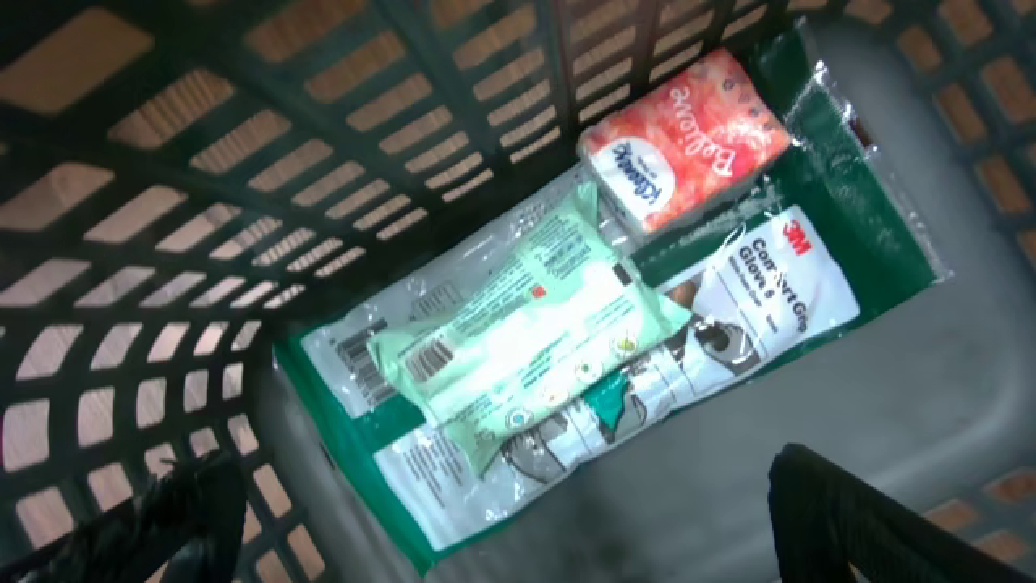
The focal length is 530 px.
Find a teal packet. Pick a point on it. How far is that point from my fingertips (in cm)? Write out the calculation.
Where the fingertips would meet: pixel (514, 478), depth: about 9.5 cm
Teal packet: pixel (491, 363), depth: about 23.6 cm
Ahead = object depth - fingertip depth = 23.6 - 9.5 = 14.1 cm
Right of the fingertips: about -1.2 cm
Down from the fingertips: about -0.2 cm
Total distance = sqrt(ahead^2 + right^2 + down^2) = sqrt(14.1^2 + (-1.2)^2 + (-0.2)^2) = 14.2 cm
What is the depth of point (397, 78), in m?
0.144
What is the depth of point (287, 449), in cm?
27.2
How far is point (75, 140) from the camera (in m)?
0.109
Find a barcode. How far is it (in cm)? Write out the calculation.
Pixel: (433, 355)
Opposite edges: (410, 373), (448, 345)
Size in pixels = sqrt((448 - 410)^2 + (373 - 345)^2) = 47 px
Physical size: about 2.2 cm
Distance from the camera = focal length * physical size / size in pixels = 530 * 2.2 / 47 = 24.8 cm
